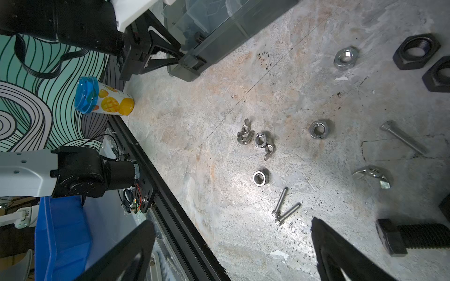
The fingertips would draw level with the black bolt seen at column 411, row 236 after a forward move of 1.9 centimetres.
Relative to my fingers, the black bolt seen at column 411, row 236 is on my right.
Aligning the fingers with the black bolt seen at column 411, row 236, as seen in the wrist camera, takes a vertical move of 3.5 centimetres down.
